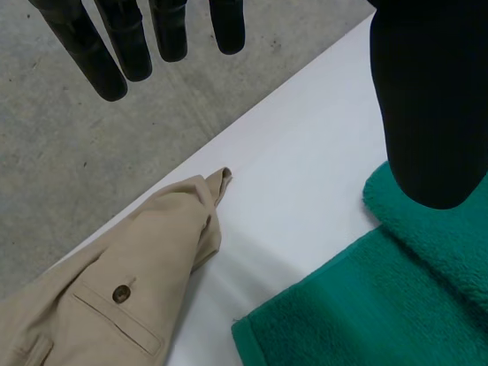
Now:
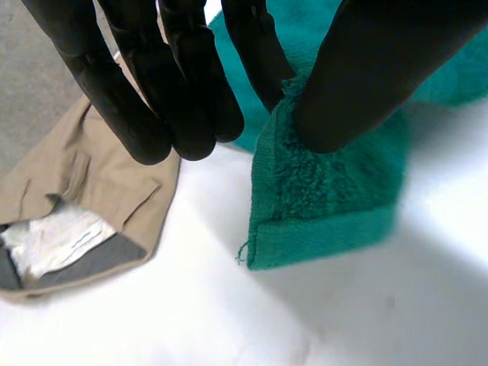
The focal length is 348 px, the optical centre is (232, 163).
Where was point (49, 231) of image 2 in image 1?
out of view
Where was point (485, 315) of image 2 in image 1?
out of view
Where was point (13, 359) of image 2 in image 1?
out of view
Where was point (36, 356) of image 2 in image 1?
out of view
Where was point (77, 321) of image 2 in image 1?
out of view
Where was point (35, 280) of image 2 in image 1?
out of view
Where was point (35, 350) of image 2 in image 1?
out of view
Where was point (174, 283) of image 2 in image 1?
out of view
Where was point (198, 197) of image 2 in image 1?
out of view
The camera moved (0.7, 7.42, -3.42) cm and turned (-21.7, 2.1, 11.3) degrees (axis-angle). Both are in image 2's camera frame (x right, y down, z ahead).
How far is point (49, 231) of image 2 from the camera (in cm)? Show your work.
Same point in image 1: out of view, so can't triangulate
Estimated depth: about 39.0 cm
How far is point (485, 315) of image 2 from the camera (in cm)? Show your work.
Same point in image 1: out of view, so can't triangulate
Estimated depth: about 16.8 cm
